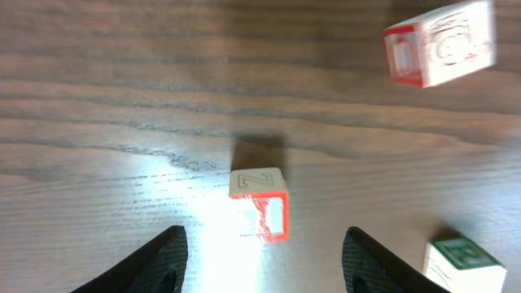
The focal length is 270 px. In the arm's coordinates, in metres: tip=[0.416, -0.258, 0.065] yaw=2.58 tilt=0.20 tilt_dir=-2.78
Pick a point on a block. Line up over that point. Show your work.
Block: pixel (461, 268)
Going straight down, the gripper lands at: (250, 188)
Gap right in the picture ≈ 0.134 m
Gap up in the picture ≈ -0.061 m
Picture right, in the arm's axes = (cos(yaw), sin(yaw)) = (cos(2.58), sin(2.58)) = (-0.846, 0.533)
Picture up, in the arm's axes = (-sin(yaw), cos(yaw)) = (-0.533, -0.846)
Move = gap right × picture right + gap up × picture up = 0.134 × (-0.846, 0.533) + (-0.061) × (-0.533, -0.846) = (-0.081, 0.123) m
Goal = tip + move = (0.416, -0.258) + (-0.081, 0.123) = (0.335, -0.135) m
Distance to move = √((-0.081)² + 0.123²) = 0.147 m
Lined up already (within 0.02 m)? 0.147 ≥ 0.02, so no
